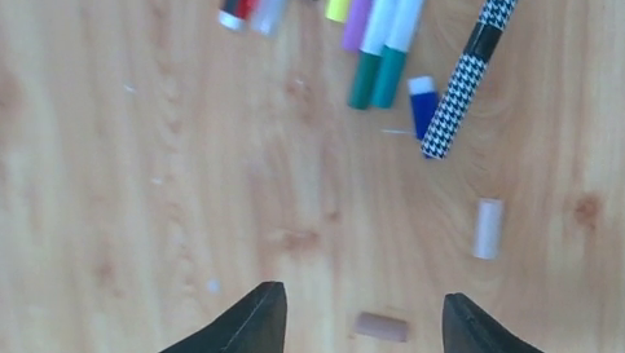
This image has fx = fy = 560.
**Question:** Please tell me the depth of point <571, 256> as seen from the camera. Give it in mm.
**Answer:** Maybe 269 mm.

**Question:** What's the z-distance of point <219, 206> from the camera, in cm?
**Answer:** Roughly 37.7 cm from the viewpoint.

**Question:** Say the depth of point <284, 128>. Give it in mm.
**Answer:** Point <284, 128> sits about 343 mm away.

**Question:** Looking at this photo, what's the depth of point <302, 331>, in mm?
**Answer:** It's roughly 357 mm from the lens.

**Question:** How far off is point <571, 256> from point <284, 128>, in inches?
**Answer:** About 7.0 in.

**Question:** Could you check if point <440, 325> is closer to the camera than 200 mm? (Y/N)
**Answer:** N

